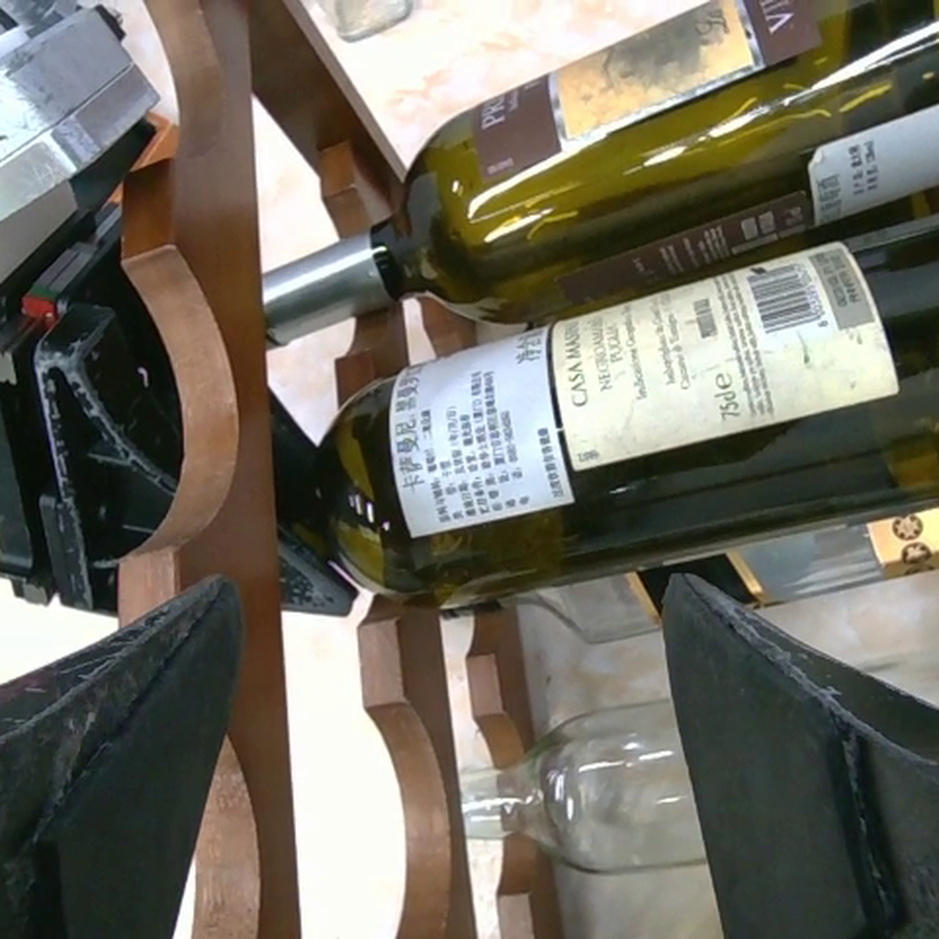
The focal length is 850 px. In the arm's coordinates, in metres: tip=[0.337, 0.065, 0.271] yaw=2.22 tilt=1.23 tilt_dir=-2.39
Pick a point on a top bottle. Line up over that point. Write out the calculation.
Top bottle: at (740, 135)
Where the gripper would land: (630, 706)
Offset right in the image ≈ 0.064 m
Offset up in the image ≈ 0.149 m
Image right, in the arm's axes = (cos(yaw), sin(yaw)) = (cos(2.22), sin(2.22)) = (-0.605, 0.797)
Image up, in the arm's axes = (-sin(yaw), cos(yaw)) = (-0.797, -0.605)
Move = offset right * image right + offset up * image up = 0.064 * (-0.605, 0.797) + 0.149 * (-0.797, -0.605) = (-0.157, -0.039) m
Target = tip + move = (0.337, 0.065) + (-0.157, -0.039) = (0.180, 0.026) m
Length of the move = sqrt((-0.157)^2 + (-0.039)^2) = 0.162 m
Lined up before the move (within 0.02 m)? 0.162 >= 0.02, so no
